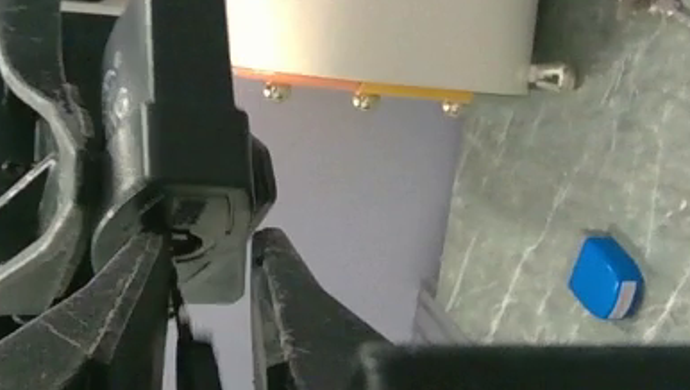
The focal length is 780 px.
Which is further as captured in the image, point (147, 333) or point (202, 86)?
point (202, 86)

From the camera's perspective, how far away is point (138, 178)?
13.4cm

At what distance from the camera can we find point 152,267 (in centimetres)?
12.4

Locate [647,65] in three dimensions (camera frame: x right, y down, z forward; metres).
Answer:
(0.191, -0.084, 0.520)

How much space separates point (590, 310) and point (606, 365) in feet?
1.743

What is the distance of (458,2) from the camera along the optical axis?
531 millimetres

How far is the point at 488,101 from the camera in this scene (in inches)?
28.68

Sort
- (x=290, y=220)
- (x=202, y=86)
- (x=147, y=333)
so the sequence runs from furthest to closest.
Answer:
(x=290, y=220)
(x=202, y=86)
(x=147, y=333)

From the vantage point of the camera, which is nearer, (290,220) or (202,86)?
(202,86)

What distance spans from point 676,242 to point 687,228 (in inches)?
0.50

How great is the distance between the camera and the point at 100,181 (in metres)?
0.151

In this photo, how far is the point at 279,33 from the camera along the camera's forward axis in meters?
0.522

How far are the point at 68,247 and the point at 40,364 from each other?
8.8cm

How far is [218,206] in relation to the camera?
0.468 feet

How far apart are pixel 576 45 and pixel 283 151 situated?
29.4 centimetres

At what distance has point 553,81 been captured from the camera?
0.596 metres

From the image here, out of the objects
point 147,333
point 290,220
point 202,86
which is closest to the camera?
point 147,333

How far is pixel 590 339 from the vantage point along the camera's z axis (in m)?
0.576

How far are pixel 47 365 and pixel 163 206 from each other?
63 millimetres

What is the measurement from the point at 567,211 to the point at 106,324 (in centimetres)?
54.7

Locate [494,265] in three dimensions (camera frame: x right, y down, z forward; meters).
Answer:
(0.128, 0.061, 0.713)

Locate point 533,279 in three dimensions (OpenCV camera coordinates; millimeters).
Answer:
(146, 66, 647)
